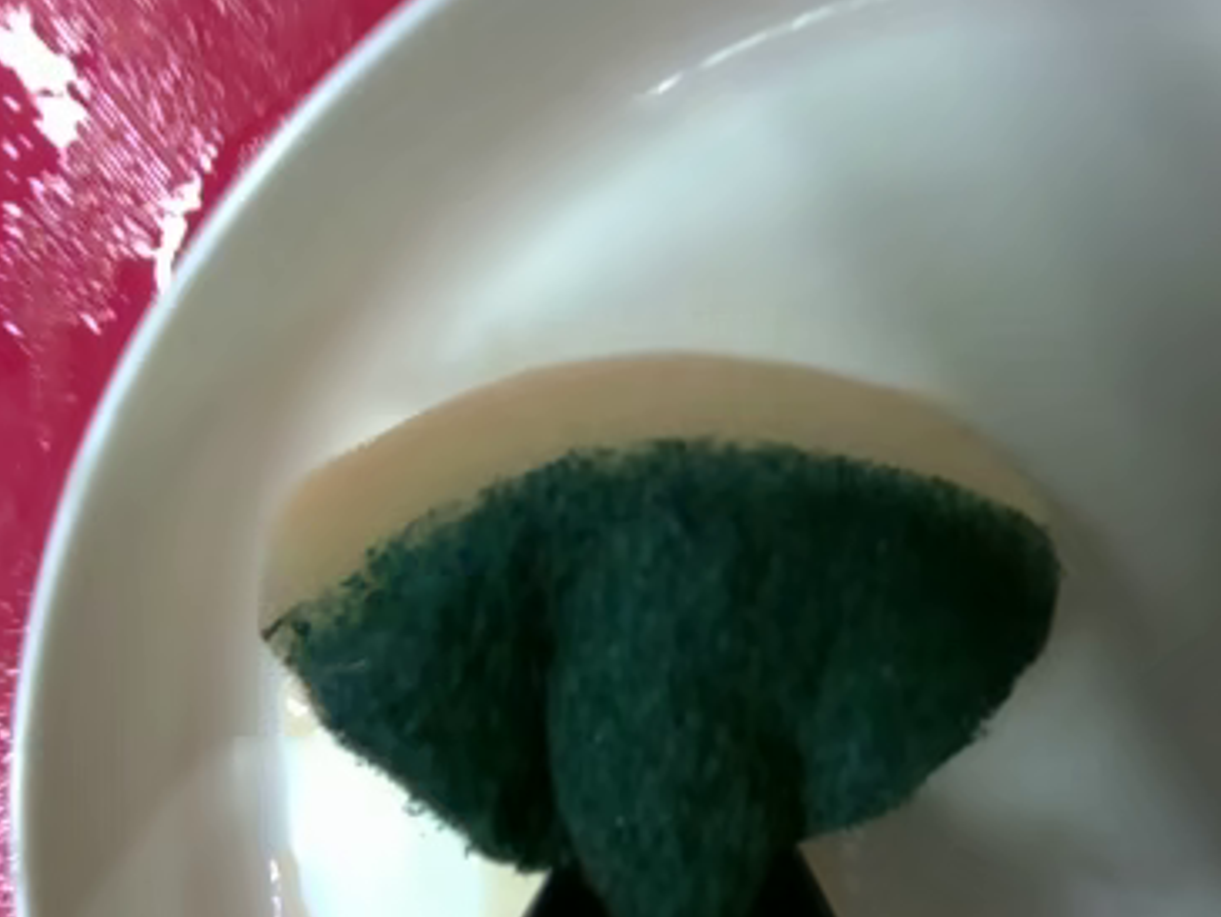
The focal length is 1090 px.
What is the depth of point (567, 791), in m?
0.08
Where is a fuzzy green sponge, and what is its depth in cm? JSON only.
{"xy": [667, 654], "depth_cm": 7.9}
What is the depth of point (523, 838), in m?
0.08
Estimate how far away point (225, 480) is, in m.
0.10
